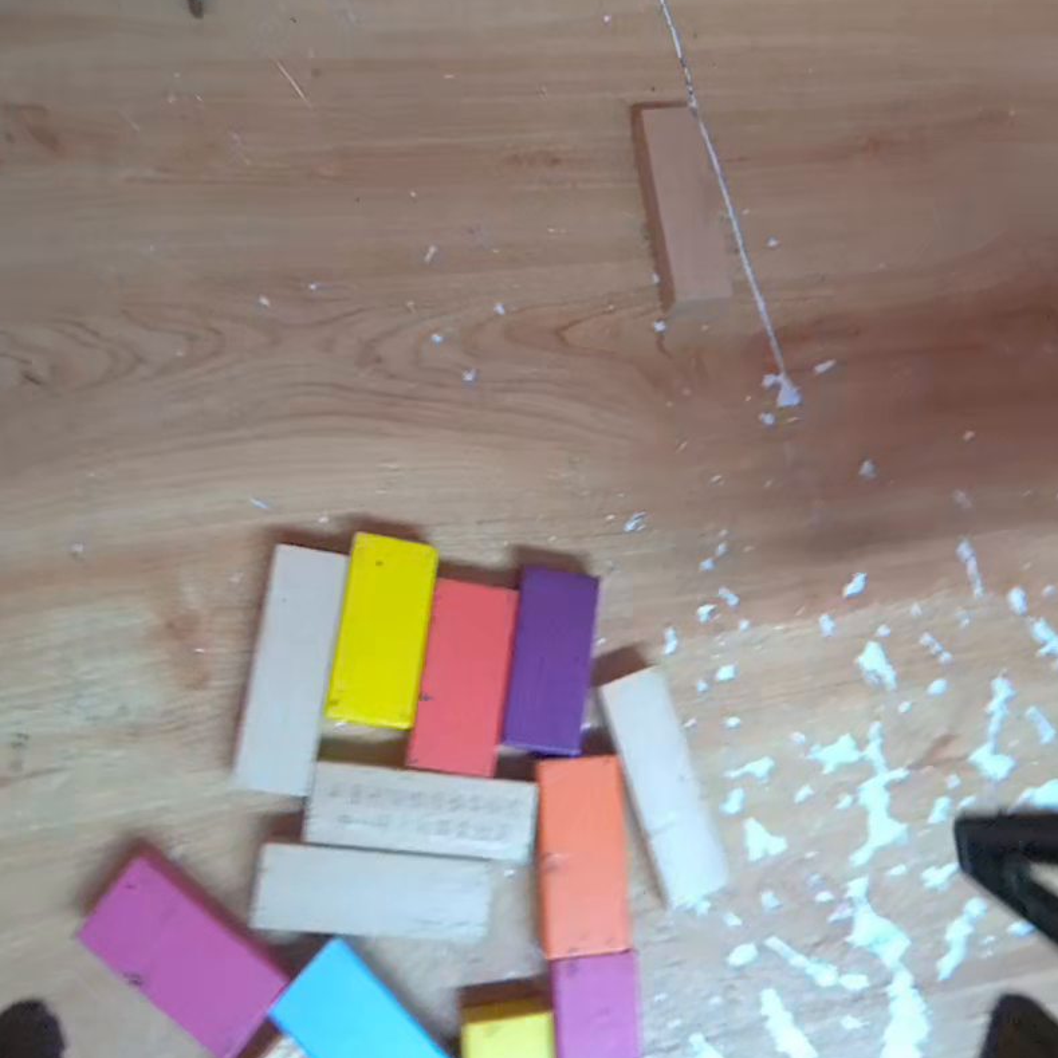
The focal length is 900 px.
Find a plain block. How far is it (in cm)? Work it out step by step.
Location: (160, 933)
Opposite edges: (109, 889), (264, 1020)
Apparent span = √((264 − 109)² + (1020 − 889)²) = 203 px
True span ≈ 6.1 cm
Distance = focal length × true span ÷ apparent span = 900 × 6.1 ÷ 203 = 27.0 cm
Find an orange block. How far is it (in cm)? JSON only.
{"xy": [579, 782], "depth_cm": 31.1}
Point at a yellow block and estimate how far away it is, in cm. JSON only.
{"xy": [374, 687], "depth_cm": 30.5}
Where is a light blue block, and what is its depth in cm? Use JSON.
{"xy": [347, 1022], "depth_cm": 28.5}
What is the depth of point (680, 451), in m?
0.35
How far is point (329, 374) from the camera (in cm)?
33.2
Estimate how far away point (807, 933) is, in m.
0.33
